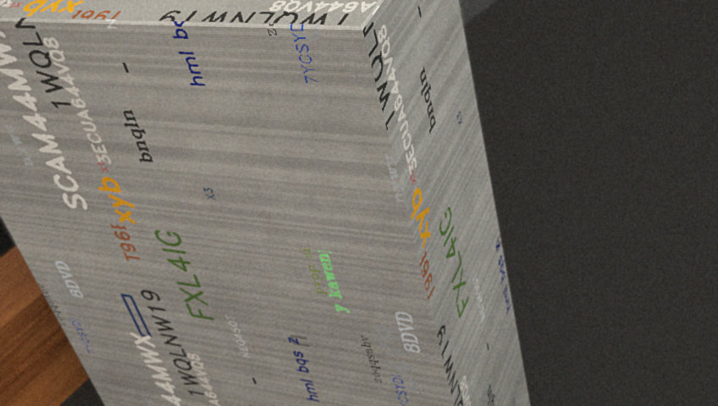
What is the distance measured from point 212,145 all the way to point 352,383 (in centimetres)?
9.7

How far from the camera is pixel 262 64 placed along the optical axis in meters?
0.269

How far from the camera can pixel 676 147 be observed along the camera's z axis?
1.735 feet

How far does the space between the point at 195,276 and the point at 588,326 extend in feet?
0.614

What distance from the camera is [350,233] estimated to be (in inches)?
11.74

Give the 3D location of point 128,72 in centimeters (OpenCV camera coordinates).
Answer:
(-6.3, -3.6, 29.1)

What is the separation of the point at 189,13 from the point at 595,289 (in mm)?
256

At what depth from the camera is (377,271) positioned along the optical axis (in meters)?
0.304

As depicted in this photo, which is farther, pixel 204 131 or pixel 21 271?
pixel 21 271

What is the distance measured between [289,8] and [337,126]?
0.032 meters

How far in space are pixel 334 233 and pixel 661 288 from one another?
0.210 metres

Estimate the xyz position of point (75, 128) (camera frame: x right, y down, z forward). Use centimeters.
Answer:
(-8.4, -2.2, 31.5)

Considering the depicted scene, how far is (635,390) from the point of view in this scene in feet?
1.375

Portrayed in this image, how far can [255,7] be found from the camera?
0.881 feet

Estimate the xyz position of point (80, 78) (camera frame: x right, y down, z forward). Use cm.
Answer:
(-7.8, -3.5, 30.0)

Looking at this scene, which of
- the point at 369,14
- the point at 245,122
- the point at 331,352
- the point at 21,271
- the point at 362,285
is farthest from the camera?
the point at 21,271

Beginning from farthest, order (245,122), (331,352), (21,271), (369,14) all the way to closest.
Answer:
(21,271) > (331,352) > (245,122) > (369,14)

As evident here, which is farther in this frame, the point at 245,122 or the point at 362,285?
the point at 362,285

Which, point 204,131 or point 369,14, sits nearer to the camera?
point 369,14

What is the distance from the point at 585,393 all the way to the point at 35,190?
0.224 m

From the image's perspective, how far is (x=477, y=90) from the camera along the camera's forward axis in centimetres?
60.5

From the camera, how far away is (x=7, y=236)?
177.6cm

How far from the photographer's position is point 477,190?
1.092 feet
